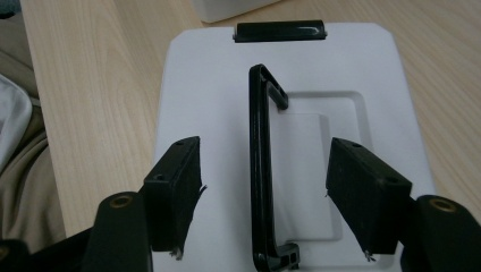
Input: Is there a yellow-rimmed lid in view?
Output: No
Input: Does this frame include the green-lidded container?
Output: No
Input: the black latch, width
Reply in plain English.
Output: Best guess: 1.5 cm.
